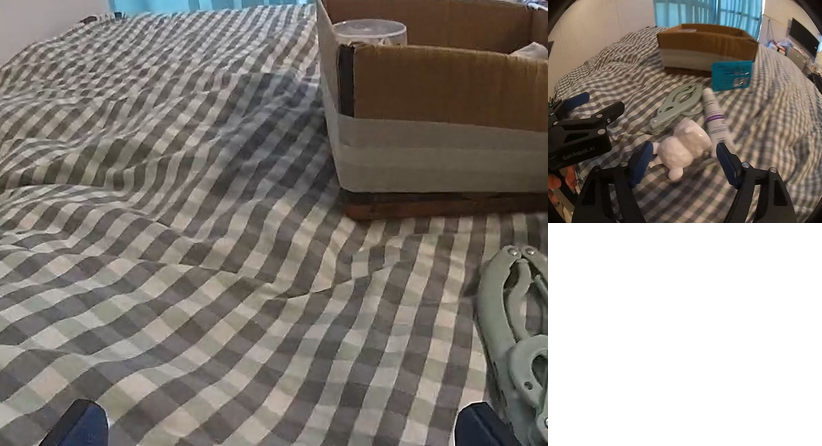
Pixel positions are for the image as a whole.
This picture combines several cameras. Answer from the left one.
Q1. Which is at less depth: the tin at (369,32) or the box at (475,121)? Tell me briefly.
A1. Closer: the box

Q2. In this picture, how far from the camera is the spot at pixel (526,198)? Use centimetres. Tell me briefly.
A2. The spot at pixel (526,198) sits about 24.3 cm away.

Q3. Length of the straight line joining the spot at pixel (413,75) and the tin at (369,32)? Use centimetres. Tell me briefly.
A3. Around 12.1 cm, point to point.

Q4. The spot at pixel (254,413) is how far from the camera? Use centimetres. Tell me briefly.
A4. Maybe 14.5 cm.

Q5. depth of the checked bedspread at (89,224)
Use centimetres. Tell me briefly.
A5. About 22.4 cm.

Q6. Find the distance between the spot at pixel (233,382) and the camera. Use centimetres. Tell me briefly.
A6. Depth: 15.6 cm.

